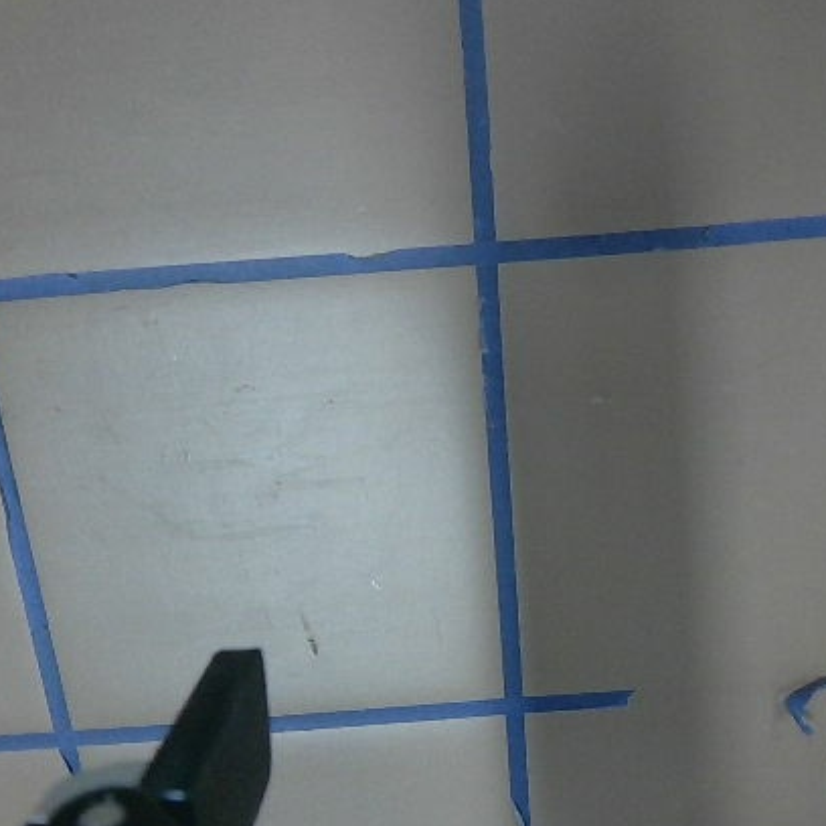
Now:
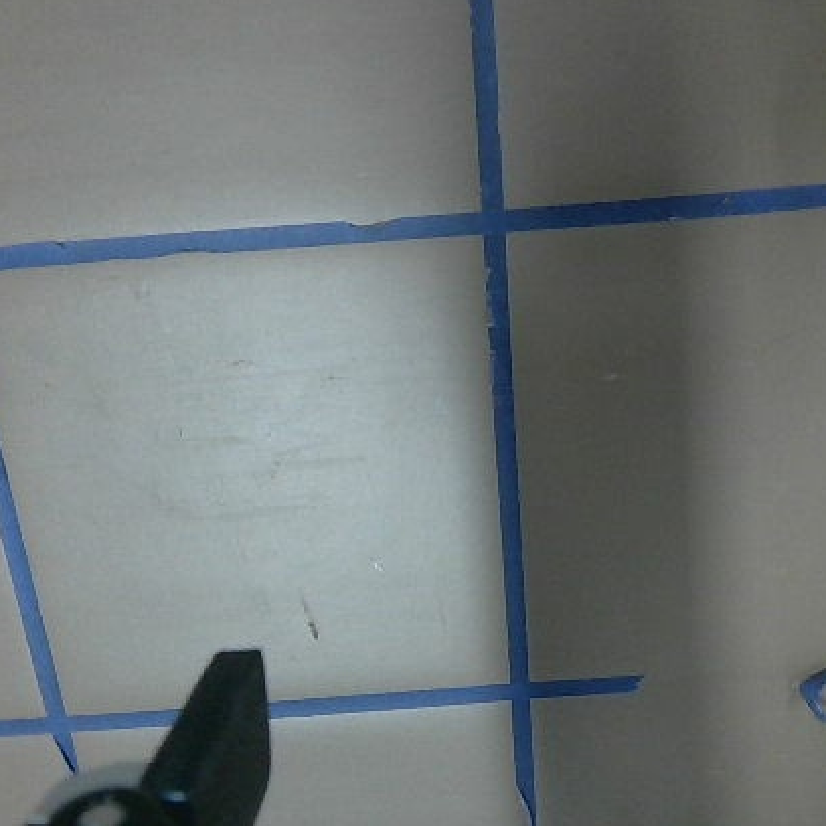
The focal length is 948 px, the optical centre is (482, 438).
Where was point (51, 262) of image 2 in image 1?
[64, 292]
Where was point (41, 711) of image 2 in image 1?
[49, 726]
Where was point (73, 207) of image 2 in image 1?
[85, 240]
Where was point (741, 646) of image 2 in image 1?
[729, 661]
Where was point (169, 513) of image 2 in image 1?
[174, 532]
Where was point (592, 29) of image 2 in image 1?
[579, 71]
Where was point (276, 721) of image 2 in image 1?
[277, 734]
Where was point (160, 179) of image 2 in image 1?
[169, 213]
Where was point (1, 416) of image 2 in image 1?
[13, 439]
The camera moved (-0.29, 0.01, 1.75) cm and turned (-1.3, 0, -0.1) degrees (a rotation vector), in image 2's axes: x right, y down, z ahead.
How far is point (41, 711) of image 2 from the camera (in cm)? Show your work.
Match in image 1: (49, 726)
Lens distortion: small
Without the rotation = (49, 726) rotated by (1.3, 0, 0.1) degrees = (51, 702)
Shift in x = 51 - 41 = 10 px
Pixels from centre = 51 - 482 = -431 px
Depth = (focal length × move right - pixels from centre × move ahead) / shift = (948 × (-0.29) - (-431) × 1.75) / 10 = (-274.92 - (-754.25)) / 10 = 479.33 / 10 = 47.9 cm
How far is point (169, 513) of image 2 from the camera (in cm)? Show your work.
Match in image 1: (174, 532)
Lens distortion: small
Without the rotation = (174, 532) rotated by (1.3, 0, 0.1) degrees = (174, 510)
Shift in x = 174 - 169 = 5 px, too small to triangulate
Estimated depth ≈ 45.3 cm
